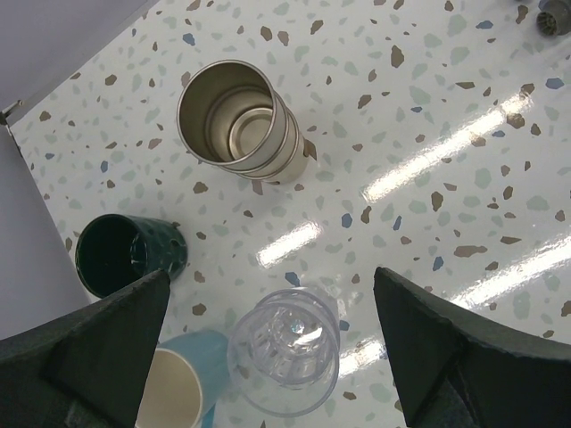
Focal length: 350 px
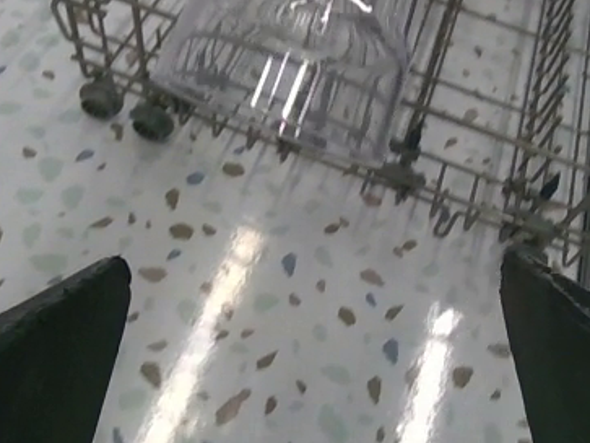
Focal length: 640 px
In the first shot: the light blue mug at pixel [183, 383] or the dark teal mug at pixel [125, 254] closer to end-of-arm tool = light blue mug
